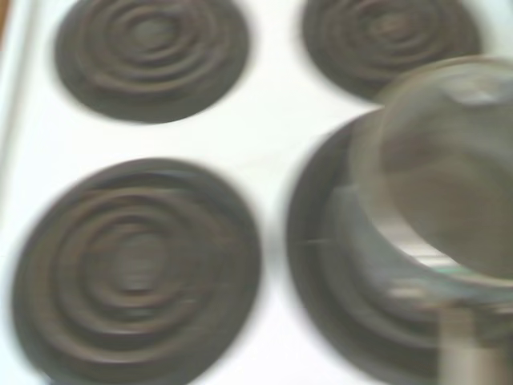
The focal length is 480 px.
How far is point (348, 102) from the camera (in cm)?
42.3
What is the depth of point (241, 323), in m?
0.346
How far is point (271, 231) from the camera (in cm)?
37.3
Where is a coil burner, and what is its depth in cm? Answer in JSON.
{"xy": [150, 60], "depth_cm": 43.1}
